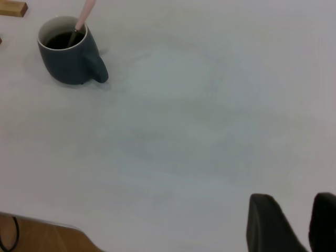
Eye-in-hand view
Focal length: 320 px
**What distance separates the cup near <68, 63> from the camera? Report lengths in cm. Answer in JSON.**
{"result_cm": 52.1}

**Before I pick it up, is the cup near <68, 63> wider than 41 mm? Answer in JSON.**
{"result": true}

